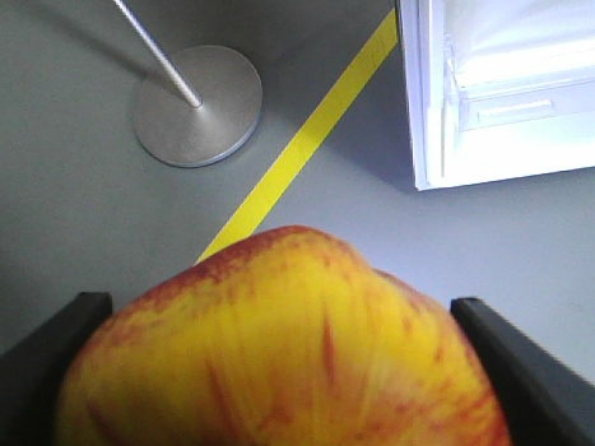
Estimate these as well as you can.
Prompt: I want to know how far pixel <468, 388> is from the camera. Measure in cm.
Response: I'd say 9.4 centimeters.

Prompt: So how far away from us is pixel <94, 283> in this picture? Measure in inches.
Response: Around 47.0 inches.

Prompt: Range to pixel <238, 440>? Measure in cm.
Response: The camera is 8.4 centimeters from pixel <238, 440>.

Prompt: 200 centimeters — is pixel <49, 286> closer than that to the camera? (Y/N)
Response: Y

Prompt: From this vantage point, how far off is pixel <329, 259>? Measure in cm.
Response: 9.8 centimeters, roughly.

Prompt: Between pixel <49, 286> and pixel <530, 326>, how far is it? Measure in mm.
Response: About 863 millimeters.

